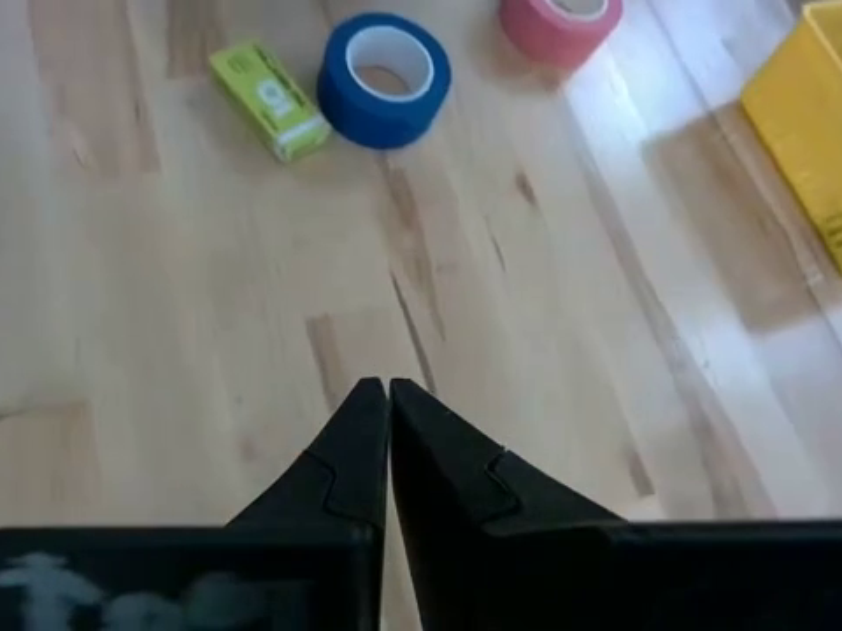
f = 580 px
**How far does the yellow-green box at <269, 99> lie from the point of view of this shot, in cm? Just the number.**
26.0

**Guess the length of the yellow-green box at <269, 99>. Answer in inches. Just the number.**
2.4

